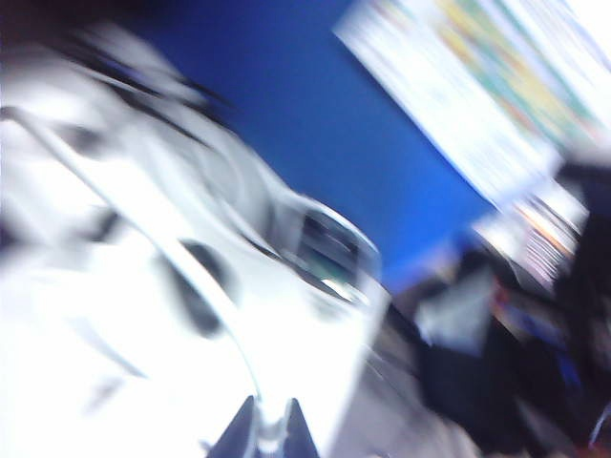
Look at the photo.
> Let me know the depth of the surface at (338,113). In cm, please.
63 centimetres
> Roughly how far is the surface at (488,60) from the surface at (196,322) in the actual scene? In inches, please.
18 inches
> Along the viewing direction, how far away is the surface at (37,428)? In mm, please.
325 millimetres
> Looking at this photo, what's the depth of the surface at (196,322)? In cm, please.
45 centimetres
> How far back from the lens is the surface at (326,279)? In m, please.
0.63 metres
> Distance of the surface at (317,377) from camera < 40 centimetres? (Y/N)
N
